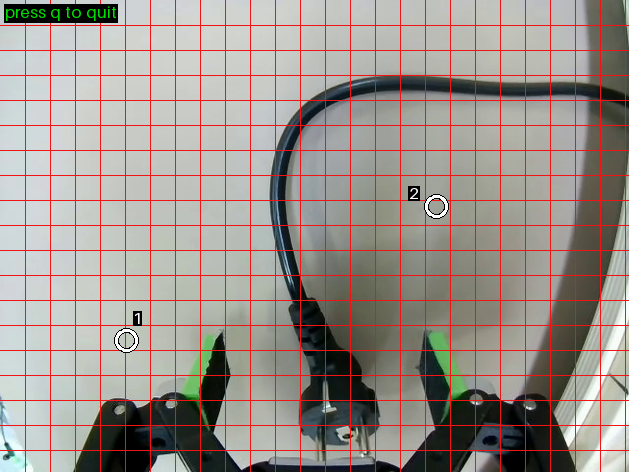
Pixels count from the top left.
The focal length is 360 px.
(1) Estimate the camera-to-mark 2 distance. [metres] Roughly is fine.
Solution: 0.15
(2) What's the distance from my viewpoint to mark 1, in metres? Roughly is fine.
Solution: 0.18
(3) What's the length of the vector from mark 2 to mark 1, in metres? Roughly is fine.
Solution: 0.18
